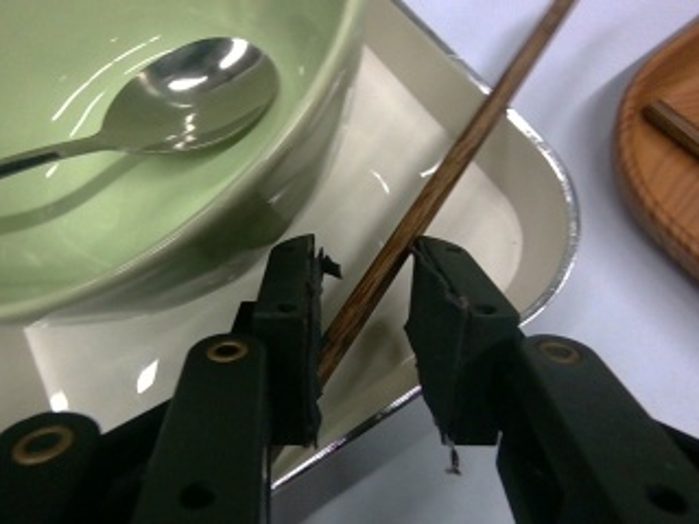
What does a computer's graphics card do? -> It processes and produces the images that are shown on the screen.
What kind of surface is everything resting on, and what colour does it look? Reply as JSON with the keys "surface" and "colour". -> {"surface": "smooth, flat tabletop or covering", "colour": "pale bluish white"}
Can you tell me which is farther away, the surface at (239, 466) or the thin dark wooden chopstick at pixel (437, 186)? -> The thin dark wooden chopstick at pixel (437, 186).
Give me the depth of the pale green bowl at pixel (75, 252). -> About 4.9in.
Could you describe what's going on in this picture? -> A dark two-fingered gripper is positioned around a slim brown wooden stick that leans across a cream tray with a silvery rim. A pale green bowl with a metal spoon in it sits on the left, and part of a round wooden dish or tray shows on the right.
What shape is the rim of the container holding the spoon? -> Its rim is curved, like part of a circle.
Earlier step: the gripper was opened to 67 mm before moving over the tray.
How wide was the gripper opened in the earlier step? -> 67 mm
